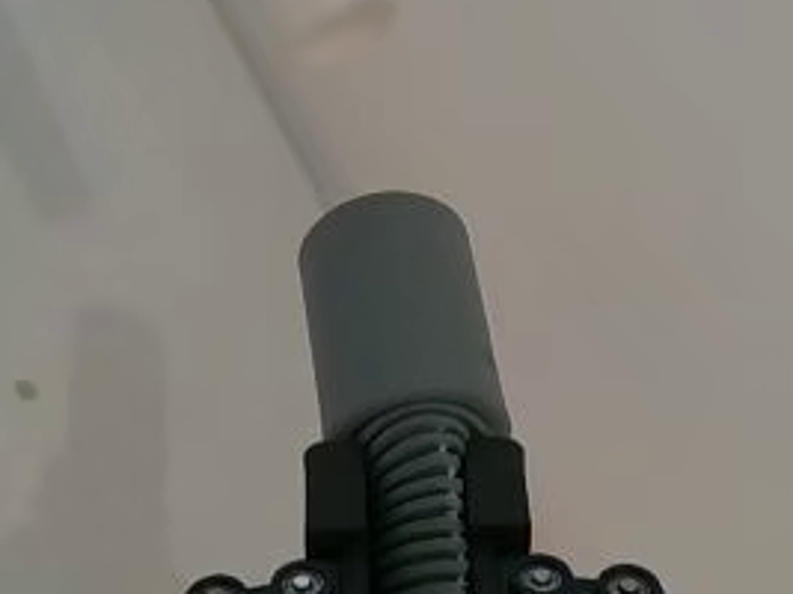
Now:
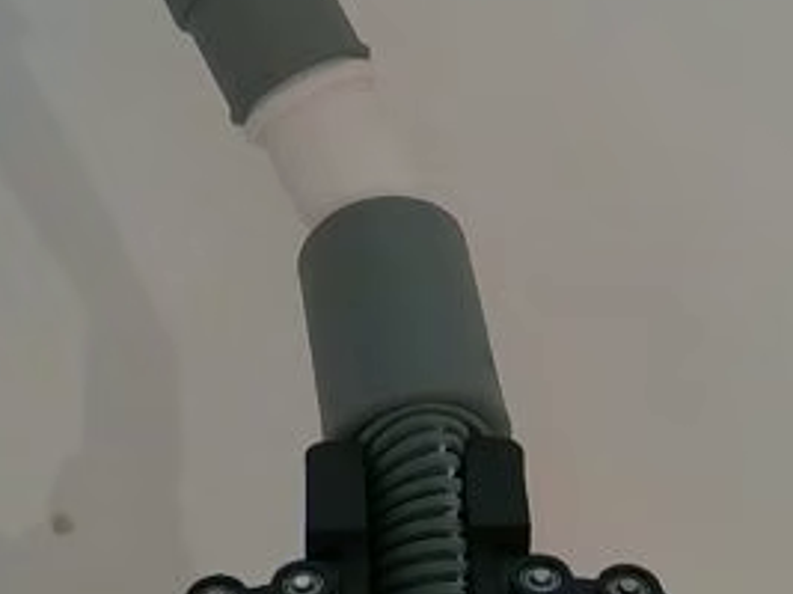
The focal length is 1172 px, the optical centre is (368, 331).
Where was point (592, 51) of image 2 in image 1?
out of view
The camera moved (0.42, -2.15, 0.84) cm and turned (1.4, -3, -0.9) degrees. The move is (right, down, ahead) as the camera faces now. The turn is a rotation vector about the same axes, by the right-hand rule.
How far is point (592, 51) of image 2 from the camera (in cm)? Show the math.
Same point in image 1: out of view, so can't triangulate
Depth by eye ≈ 29.9 cm
